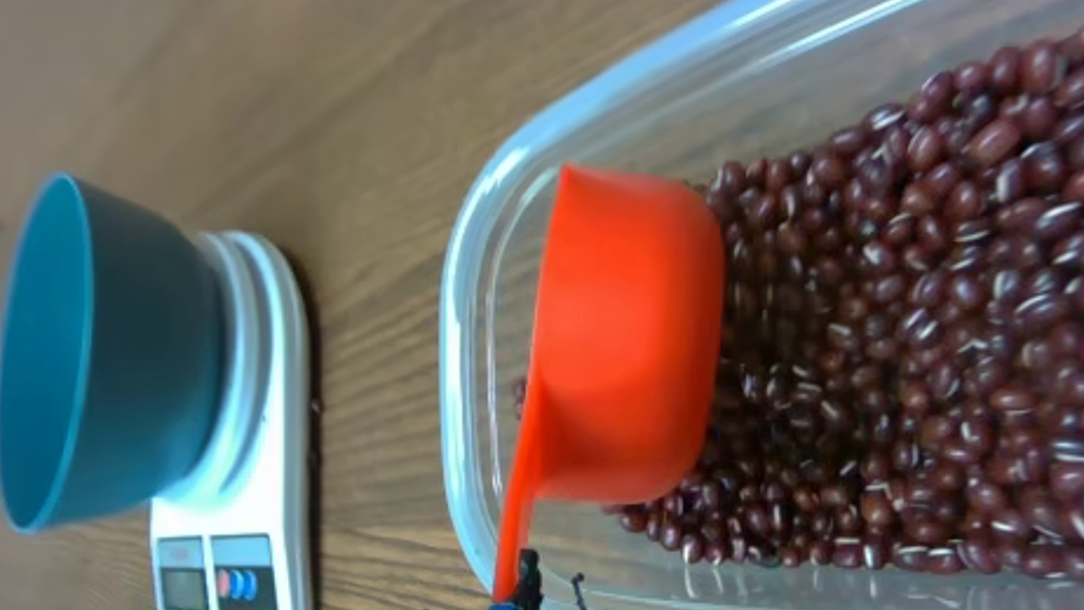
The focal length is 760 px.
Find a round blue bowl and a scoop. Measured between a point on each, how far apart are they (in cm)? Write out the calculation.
Round blue bowl: at (113, 324), depth: about 30.0 cm
Scoop: at (634, 252), depth: about 12.3 cm
Difference across the image: about 18.1 cm
Depth difference = 30.0 - 12.3 = 17.7 cm
Straight-line distance = sqrt(difference across the image^2 + depth difference^2) = sqrt(18.1^2 + 17.7^2) = 25.3 cm
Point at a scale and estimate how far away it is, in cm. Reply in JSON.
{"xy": [233, 583], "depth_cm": 37.0}
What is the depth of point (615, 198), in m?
0.130
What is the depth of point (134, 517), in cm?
52.8
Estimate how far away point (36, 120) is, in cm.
72.2
